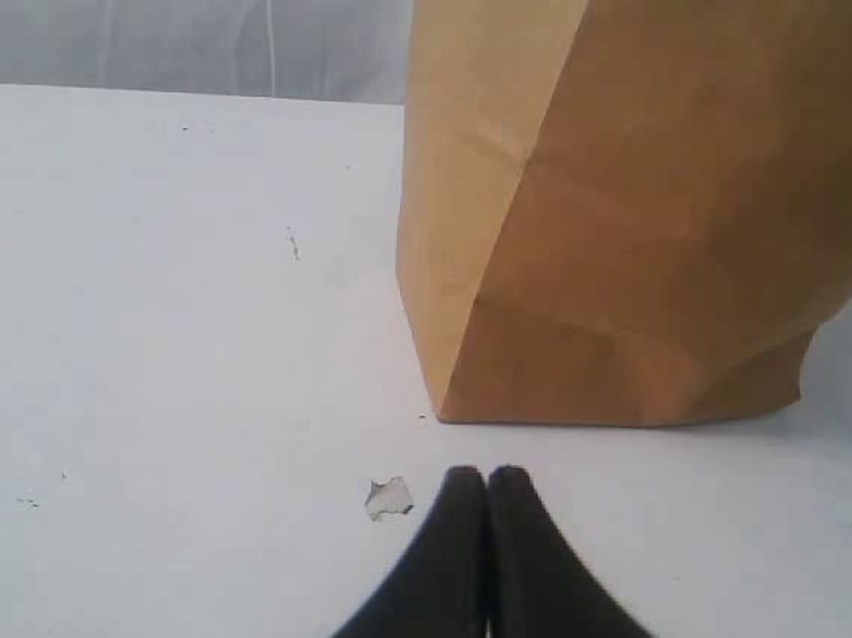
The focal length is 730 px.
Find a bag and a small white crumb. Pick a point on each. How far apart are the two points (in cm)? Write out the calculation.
Bag: at (642, 224), depth ≈ 27.6 cm
Small white crumb: at (390, 497), depth ≈ 31.1 cm
Difference in the image plane ≈ 14.8 cm
Depth difference = 31.1 - 27.6 = 3.5 cm
Total distance = √(difference in the image plane² + depth difference²) = √(14.8² + 3.5²) = 15.2 cm
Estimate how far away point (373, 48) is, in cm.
69.6
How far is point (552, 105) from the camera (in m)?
0.242
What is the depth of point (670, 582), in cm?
30.2
